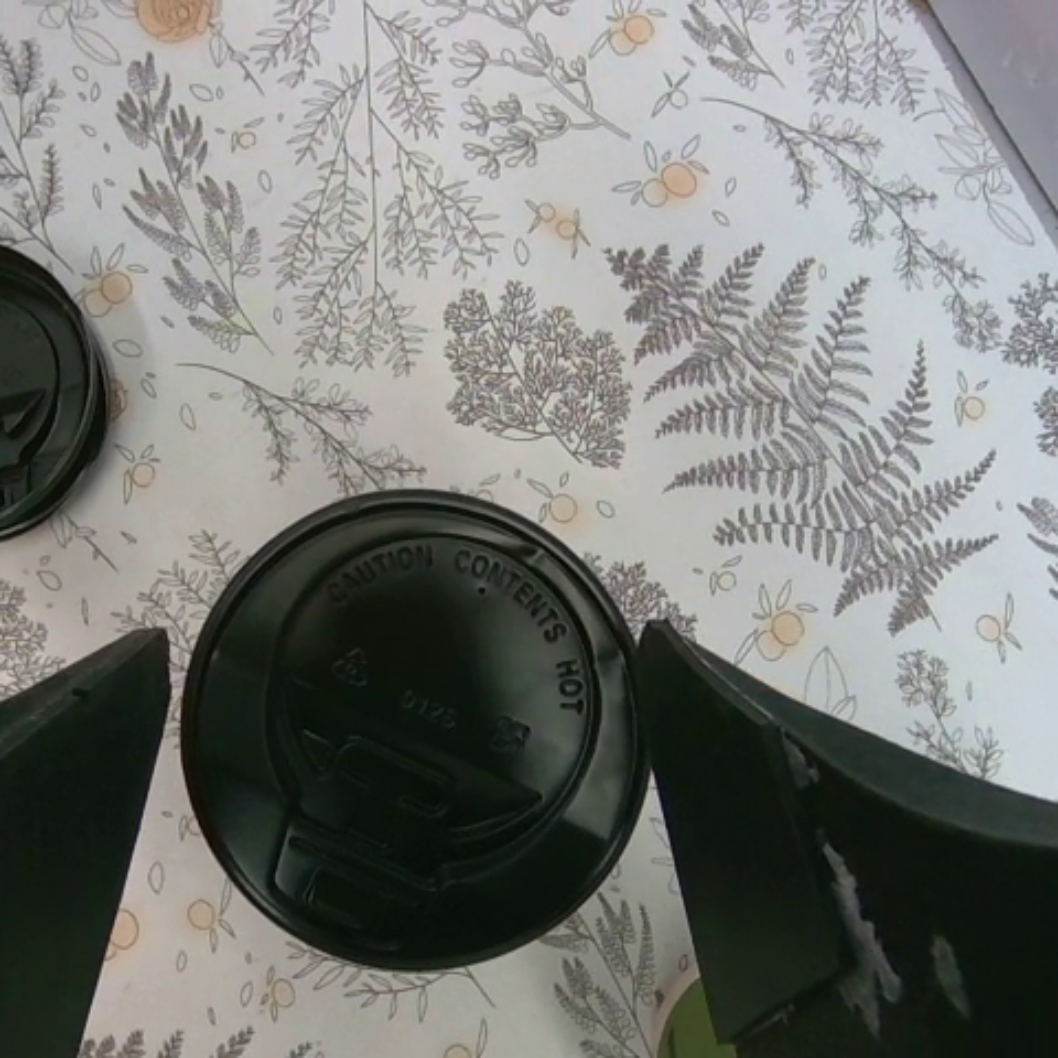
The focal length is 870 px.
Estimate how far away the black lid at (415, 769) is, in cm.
15.5
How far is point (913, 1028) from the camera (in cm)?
7.1
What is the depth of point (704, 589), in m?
0.278
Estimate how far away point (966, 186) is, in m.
0.298
